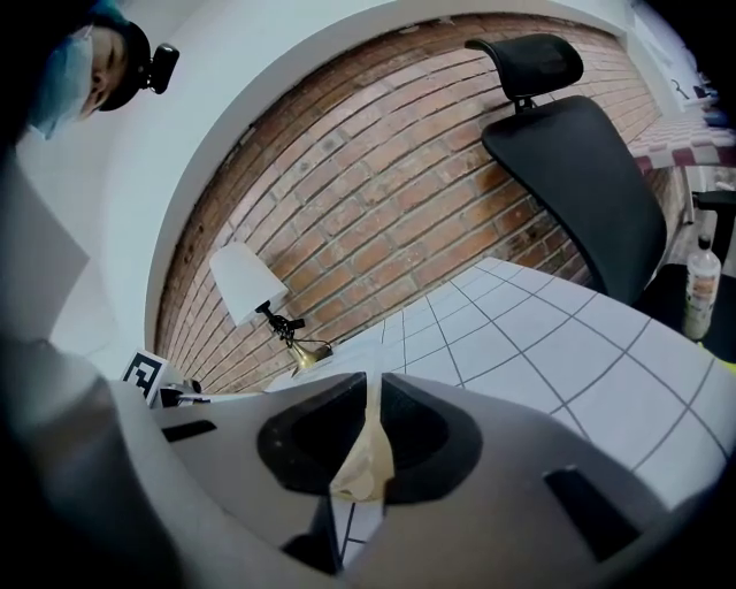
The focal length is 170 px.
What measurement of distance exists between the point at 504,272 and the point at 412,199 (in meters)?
0.26

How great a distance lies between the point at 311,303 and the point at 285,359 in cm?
27.4

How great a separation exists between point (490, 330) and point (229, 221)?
727 mm

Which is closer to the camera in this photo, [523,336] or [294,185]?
[523,336]

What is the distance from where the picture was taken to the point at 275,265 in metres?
0.47

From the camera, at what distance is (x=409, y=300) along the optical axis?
0.45 meters

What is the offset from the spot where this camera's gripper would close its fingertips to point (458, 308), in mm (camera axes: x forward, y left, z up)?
(172, -153, 22)

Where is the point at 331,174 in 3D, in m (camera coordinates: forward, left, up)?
(0.383, 0.102, 0.292)

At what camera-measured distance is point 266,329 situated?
552 millimetres

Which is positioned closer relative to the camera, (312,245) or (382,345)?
(382,345)

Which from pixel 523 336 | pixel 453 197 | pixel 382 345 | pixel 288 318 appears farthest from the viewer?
pixel 288 318

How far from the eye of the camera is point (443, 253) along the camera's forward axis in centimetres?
40.6

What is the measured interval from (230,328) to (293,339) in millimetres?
412

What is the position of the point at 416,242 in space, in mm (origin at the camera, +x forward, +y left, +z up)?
(407, -107, 118)

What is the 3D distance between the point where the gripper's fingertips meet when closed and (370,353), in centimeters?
23.9

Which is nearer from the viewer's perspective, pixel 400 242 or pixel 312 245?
pixel 400 242

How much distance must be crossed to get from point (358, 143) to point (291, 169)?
19.0 centimetres

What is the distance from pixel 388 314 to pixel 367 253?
17.3 cm

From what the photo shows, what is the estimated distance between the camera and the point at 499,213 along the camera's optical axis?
0.35 m

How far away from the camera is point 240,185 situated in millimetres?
415

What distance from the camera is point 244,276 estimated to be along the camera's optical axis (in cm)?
34.5

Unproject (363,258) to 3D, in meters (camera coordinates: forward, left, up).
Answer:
(0.436, 0.022, 0.082)

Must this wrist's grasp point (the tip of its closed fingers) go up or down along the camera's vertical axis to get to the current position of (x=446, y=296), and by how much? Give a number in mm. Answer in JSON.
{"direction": "up", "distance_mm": 41}

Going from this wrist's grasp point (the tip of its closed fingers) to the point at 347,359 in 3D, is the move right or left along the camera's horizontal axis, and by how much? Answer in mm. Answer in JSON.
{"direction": "left", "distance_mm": 47}

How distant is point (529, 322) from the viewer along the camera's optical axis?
156 millimetres

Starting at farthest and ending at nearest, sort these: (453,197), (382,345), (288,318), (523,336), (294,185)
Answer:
(288,318), (294,185), (453,197), (382,345), (523,336)

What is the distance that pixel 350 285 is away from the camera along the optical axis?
462 mm
